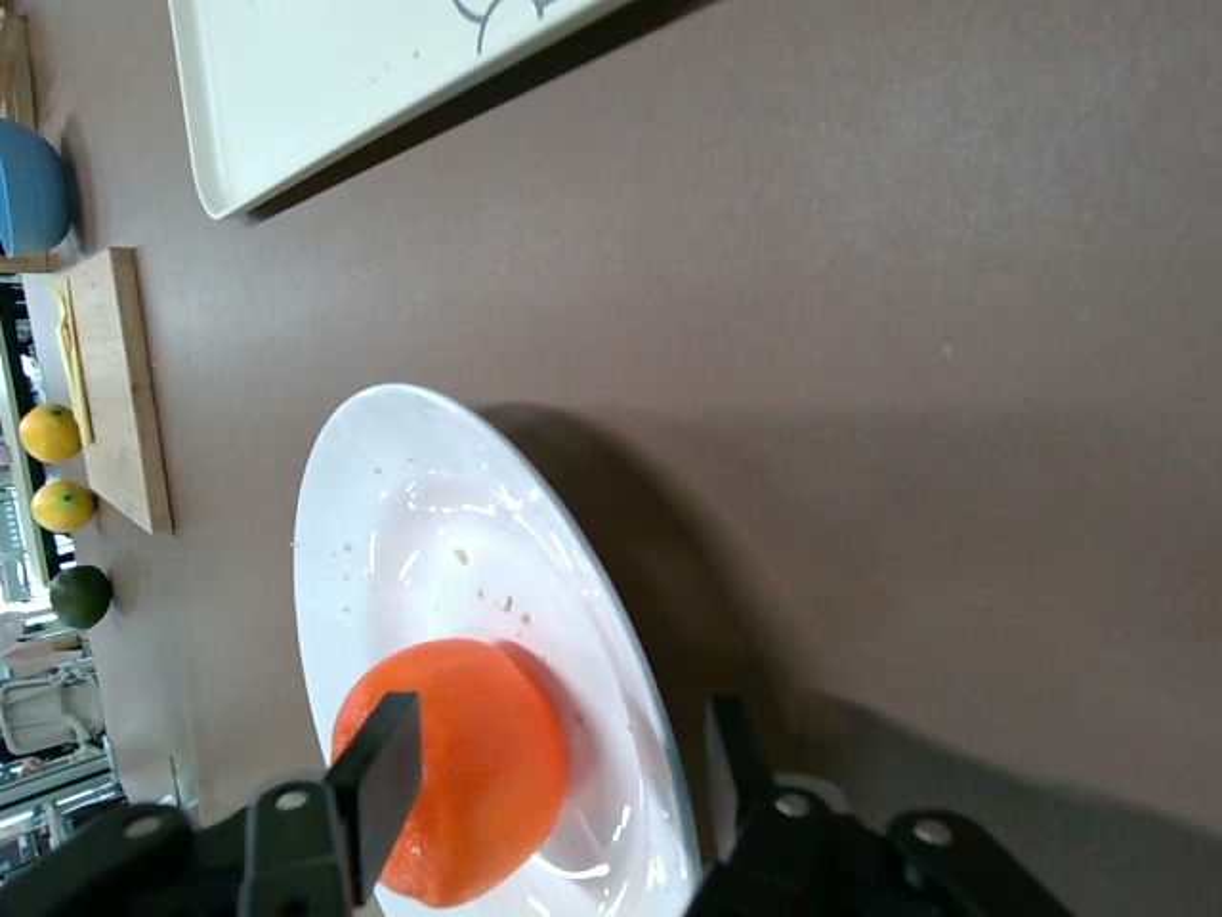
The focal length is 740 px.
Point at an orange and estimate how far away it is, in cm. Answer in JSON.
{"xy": [459, 772], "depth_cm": 19.1}
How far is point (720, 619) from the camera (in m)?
0.186
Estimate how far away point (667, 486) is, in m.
0.193
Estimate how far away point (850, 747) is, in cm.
16.4
